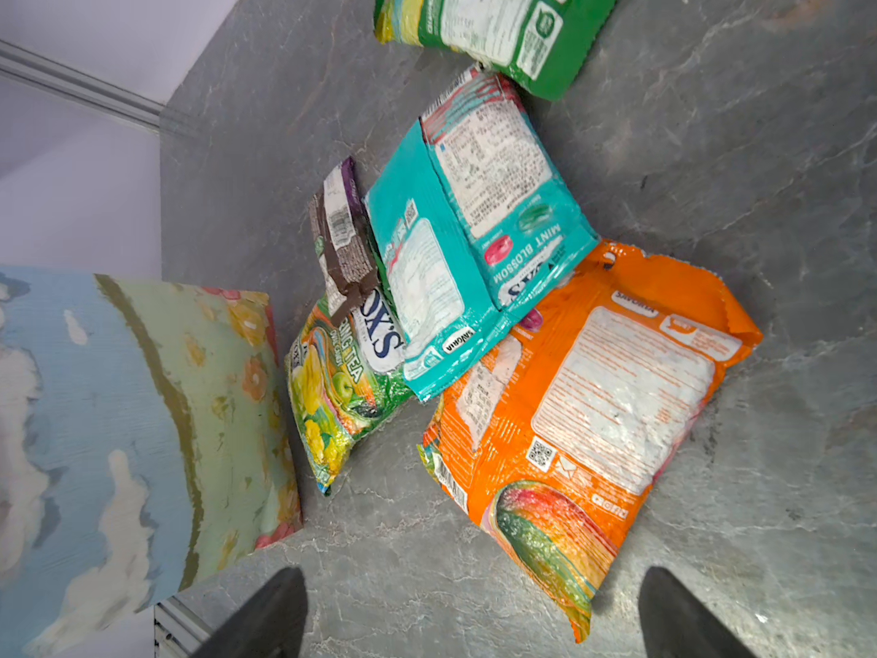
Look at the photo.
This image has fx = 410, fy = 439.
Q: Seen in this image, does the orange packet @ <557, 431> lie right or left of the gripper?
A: right
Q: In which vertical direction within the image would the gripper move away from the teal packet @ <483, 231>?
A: down
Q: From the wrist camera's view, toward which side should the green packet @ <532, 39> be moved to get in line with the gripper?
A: left
